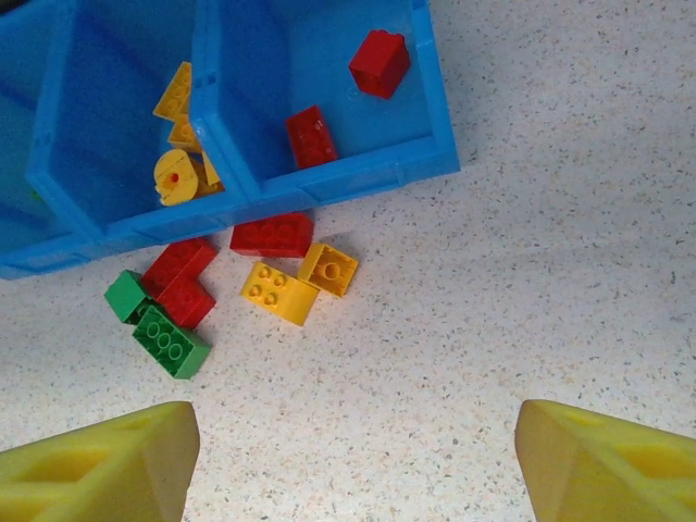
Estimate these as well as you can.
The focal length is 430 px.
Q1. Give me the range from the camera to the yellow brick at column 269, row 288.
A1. 331 mm

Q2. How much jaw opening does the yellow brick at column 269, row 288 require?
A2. 31 mm

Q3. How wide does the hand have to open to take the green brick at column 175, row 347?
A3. 32 mm

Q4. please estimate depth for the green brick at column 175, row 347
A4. 348 mm

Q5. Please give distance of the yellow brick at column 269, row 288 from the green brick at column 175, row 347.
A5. 96 mm

